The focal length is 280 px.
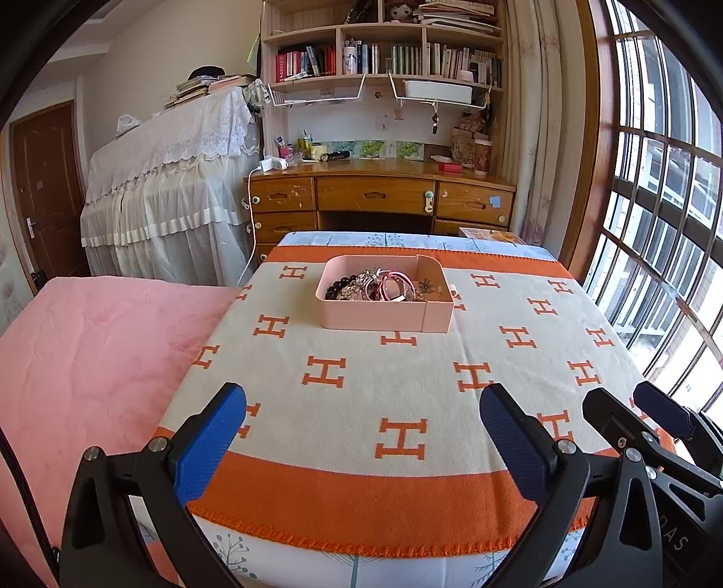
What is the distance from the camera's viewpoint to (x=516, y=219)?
1.003 metres

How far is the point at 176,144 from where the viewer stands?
3.386ft

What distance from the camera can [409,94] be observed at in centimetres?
96.4

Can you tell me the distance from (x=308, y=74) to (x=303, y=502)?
1.615 m

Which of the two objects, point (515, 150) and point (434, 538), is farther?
point (515, 150)

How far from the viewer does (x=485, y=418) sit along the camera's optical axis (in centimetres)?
10.2

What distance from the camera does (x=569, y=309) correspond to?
393mm

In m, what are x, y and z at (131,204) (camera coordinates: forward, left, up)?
(1.093, 1.287, 0.578)

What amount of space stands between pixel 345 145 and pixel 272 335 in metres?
1.436

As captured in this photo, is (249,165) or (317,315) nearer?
(317,315)

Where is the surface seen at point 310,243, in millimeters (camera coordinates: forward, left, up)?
(604, 110, 143)

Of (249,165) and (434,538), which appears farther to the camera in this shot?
(249,165)

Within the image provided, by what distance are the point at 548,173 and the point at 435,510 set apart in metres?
1.176

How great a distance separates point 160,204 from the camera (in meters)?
1.084

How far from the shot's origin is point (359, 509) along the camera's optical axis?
0.614 ft

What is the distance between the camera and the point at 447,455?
0.224 m

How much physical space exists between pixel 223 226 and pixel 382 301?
1119 millimetres
